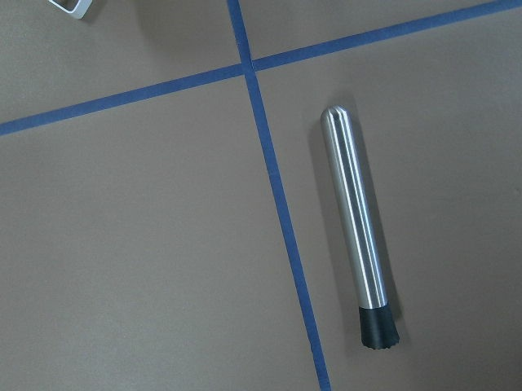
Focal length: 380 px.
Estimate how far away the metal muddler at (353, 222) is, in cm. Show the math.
Real size ≈ 20.7 cm
Opposite edges: (328, 108), (382, 348)
Size in pixels = √((382 − 328)² + (348 − 108)²) = 246 px
Distance = focal length × real size ÷ size in pixels = 380 × 20.7 ÷ 246 = 32.0 cm
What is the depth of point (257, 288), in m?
0.343
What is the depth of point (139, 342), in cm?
34.7
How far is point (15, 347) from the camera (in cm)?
34.8
